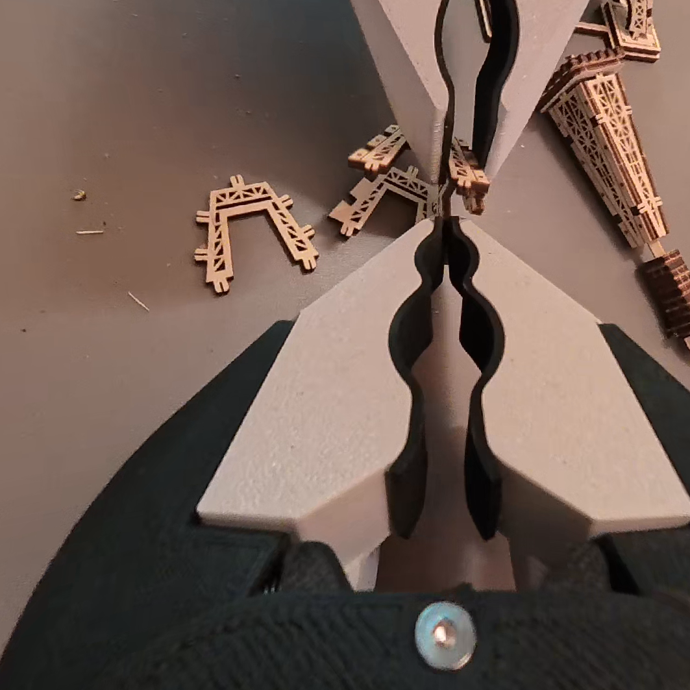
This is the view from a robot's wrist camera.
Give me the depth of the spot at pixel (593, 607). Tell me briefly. Around 2.0 in.
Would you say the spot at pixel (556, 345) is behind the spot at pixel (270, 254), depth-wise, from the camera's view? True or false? False
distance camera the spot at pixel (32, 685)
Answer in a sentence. It's 2.4 in away.
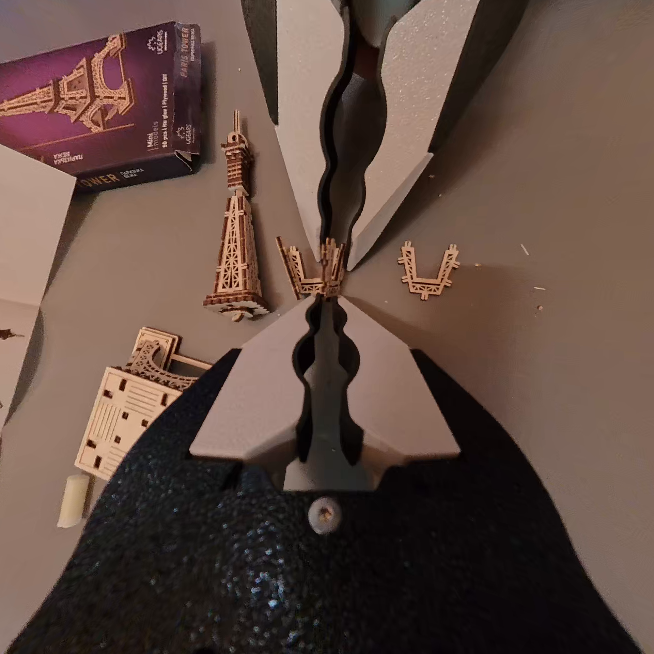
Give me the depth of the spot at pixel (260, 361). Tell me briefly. Around 3.6 in.
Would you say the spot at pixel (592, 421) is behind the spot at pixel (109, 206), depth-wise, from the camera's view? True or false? False
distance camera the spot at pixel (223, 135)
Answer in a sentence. It's 6.9 in away.
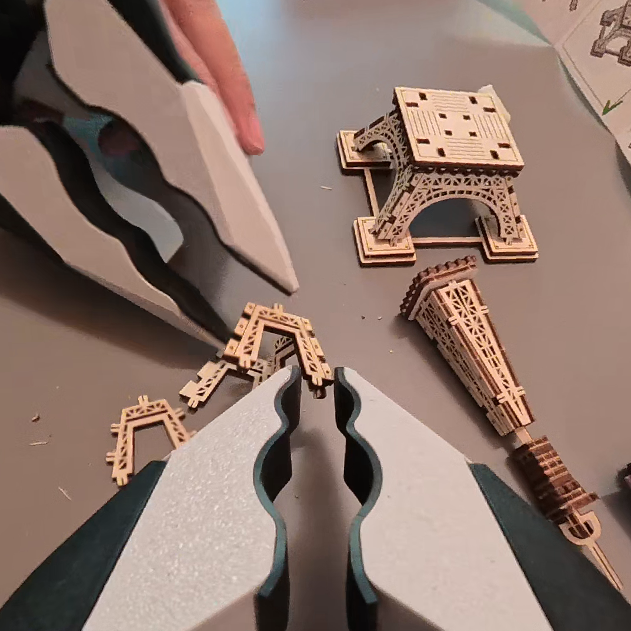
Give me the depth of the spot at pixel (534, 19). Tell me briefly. Around 13.6 in.
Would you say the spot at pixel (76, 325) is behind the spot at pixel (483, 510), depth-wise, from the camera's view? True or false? True
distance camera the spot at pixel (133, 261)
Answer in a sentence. It's 6.6 in away.
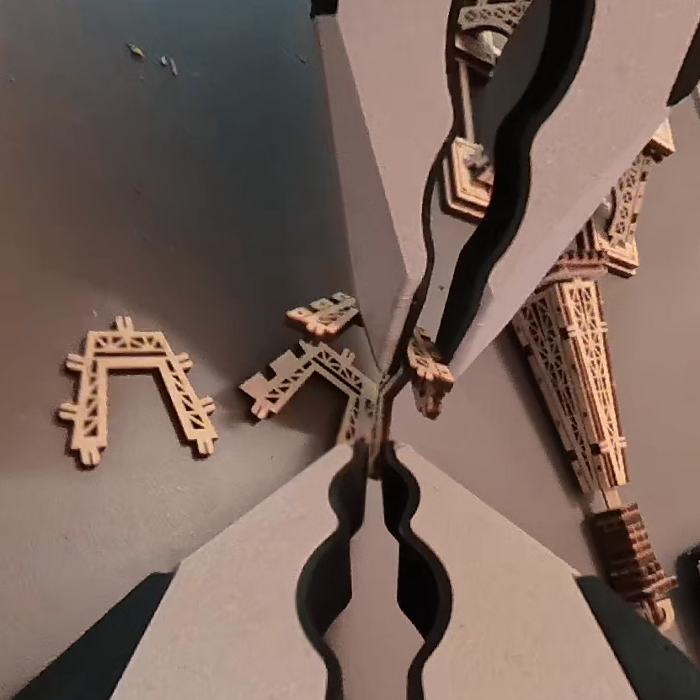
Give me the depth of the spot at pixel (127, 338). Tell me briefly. Around 5.8 in.
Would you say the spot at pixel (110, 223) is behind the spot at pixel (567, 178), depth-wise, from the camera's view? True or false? True
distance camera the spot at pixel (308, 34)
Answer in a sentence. It's 8.7 in away.
